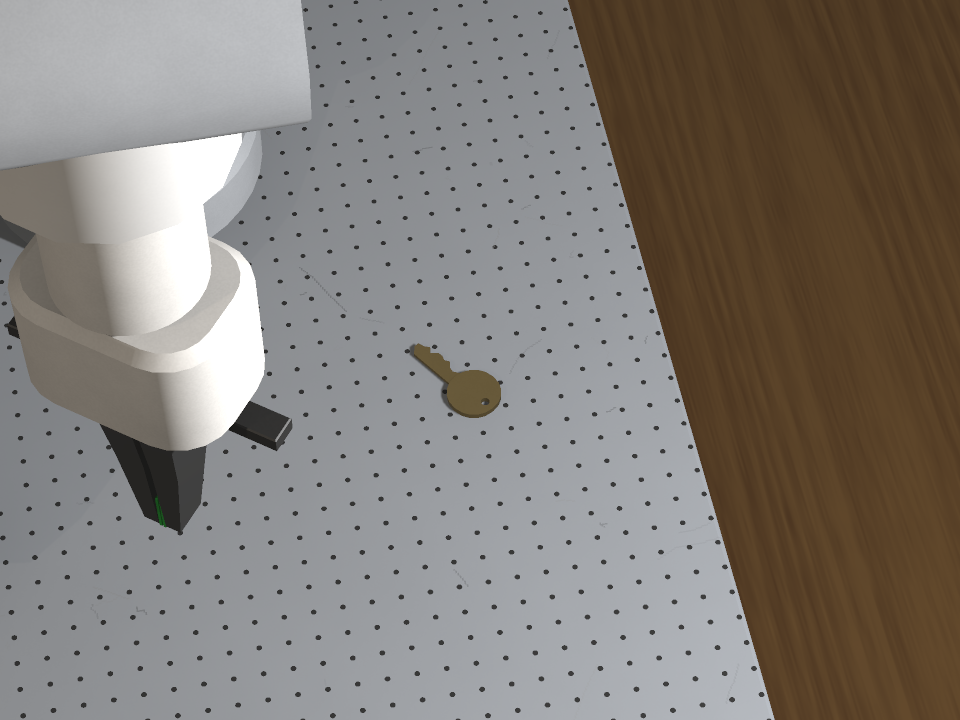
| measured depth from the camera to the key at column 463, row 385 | 1.28 m |
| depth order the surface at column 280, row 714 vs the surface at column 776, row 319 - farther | the surface at column 776, row 319 |
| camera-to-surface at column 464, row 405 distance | 1.27 m |
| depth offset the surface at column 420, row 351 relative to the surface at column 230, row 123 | 0.56 m |
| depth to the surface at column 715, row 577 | 1.22 m |
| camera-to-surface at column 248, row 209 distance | 1.34 m |
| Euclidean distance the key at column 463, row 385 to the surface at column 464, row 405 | 0.01 m |
